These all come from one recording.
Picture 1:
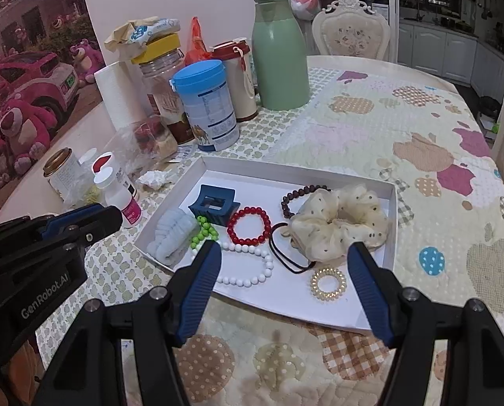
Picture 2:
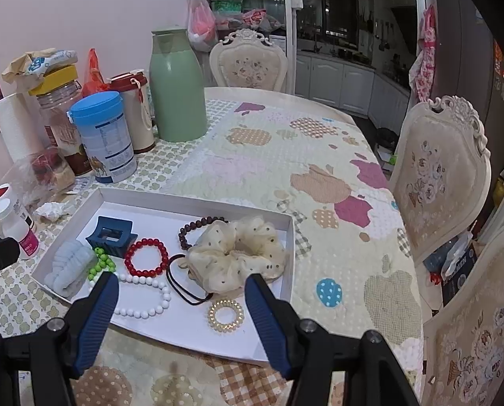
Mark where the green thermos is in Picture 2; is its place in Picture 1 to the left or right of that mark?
right
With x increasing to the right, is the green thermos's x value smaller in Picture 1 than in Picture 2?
no
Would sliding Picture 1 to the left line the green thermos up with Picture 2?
yes
